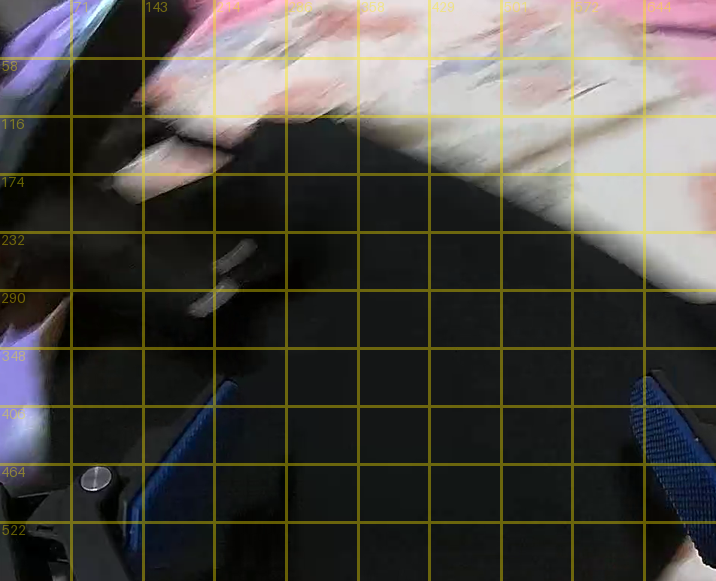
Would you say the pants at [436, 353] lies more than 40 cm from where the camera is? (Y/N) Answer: N
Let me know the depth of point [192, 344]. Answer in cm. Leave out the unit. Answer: 18.5
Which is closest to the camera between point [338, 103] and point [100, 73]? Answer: point [100, 73]
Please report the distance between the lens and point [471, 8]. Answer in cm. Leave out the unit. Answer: 49.9
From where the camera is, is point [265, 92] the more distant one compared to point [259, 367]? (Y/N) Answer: Y
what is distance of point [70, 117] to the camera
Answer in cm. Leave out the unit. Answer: 13.0
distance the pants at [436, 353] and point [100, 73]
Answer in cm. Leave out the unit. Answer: 15.6
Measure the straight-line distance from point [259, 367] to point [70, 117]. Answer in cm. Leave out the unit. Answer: 11.7
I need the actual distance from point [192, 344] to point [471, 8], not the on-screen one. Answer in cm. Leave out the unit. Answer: 53.2
